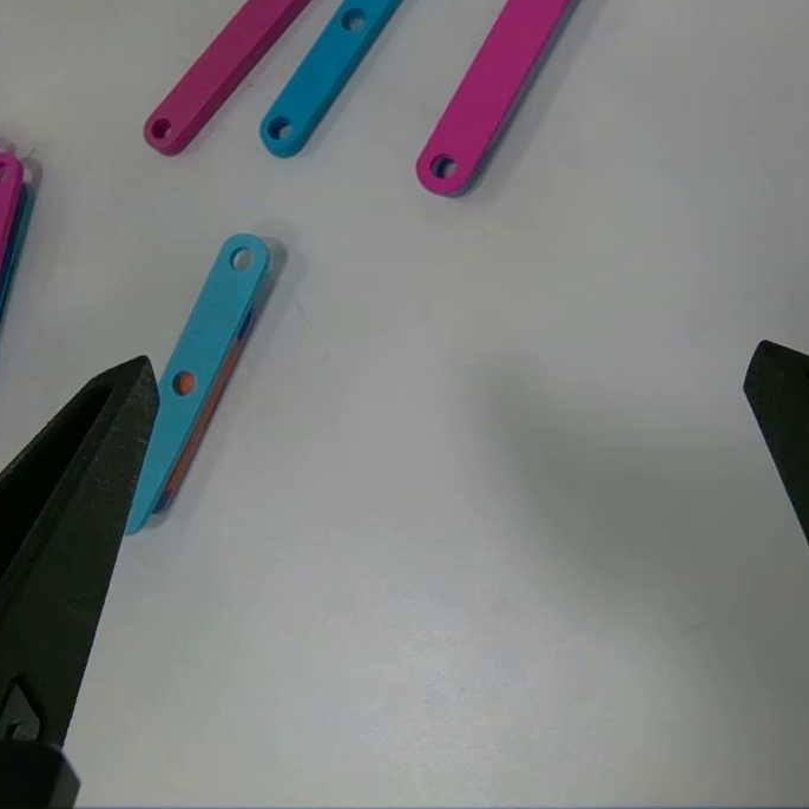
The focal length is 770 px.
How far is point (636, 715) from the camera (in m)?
0.23
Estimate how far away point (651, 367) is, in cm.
24.7
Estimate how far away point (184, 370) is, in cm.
28.0
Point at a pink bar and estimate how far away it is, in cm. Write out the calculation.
Position in the image: (500, 78)
Edge pixels: (473, 61), (524, 89)
Apparent size = sqrt((524 - 473)**2 + (89 - 61)**2) = 58 px
Physical size ~ 2.1 cm
Distance from the camera = focal length * physical size / apparent size = 770 * 2.1 / 58 = 27.9 cm
